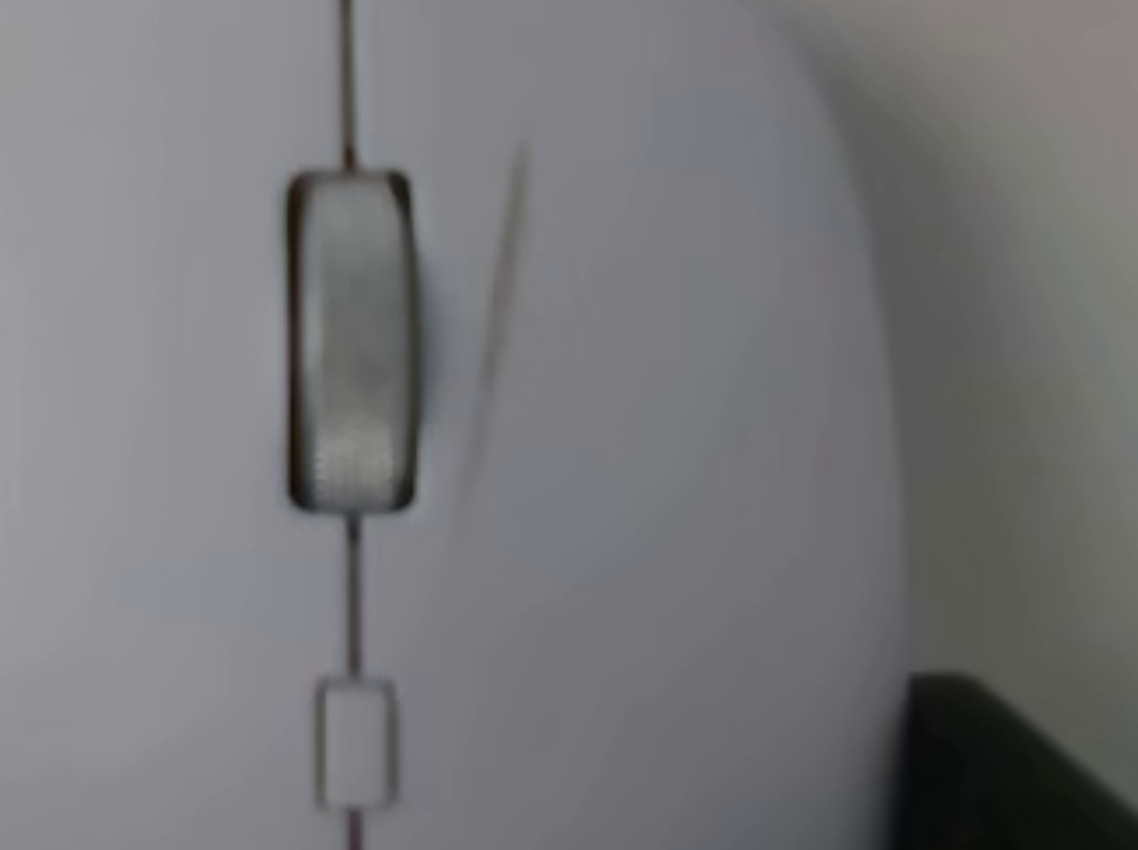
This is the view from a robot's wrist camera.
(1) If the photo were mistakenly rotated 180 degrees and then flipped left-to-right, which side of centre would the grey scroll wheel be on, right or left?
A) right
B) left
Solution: B
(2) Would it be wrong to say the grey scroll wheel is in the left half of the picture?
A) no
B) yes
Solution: A
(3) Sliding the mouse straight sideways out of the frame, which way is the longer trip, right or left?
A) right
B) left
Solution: A
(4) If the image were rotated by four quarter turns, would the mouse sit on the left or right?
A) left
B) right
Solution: A
